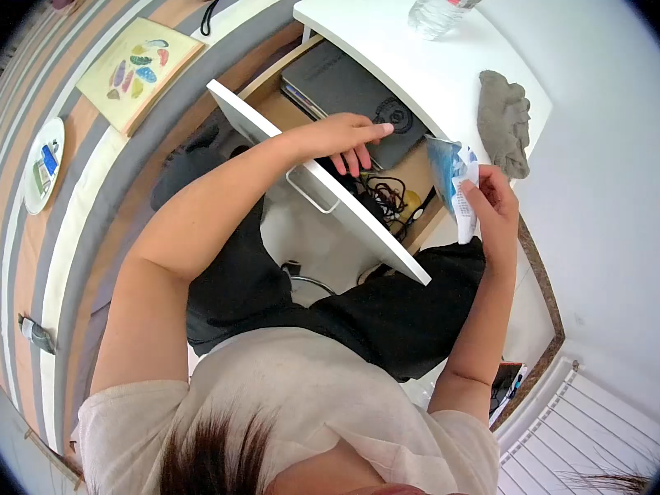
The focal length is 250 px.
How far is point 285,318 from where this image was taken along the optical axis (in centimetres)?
47.9

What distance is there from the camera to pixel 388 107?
0.384 meters

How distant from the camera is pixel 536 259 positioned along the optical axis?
0.900 m

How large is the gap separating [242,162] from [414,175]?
357 mm

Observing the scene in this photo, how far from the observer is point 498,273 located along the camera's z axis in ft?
0.826

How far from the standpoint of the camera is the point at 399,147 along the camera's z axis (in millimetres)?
401

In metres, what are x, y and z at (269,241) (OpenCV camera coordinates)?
(-0.183, -0.018, 0.756)

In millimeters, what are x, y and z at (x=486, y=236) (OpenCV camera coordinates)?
(176, -14, 246)

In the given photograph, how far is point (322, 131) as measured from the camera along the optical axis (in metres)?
0.262

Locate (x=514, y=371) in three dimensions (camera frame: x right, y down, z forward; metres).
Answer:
(0.686, 0.457, 0.667)

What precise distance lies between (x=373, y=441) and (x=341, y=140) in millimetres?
302

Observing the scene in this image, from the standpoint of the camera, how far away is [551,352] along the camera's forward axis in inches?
44.66

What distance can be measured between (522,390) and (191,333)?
187.1cm

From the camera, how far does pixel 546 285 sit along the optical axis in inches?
37.41

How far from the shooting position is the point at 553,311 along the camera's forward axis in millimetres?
993

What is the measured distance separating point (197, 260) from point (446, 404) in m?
0.380
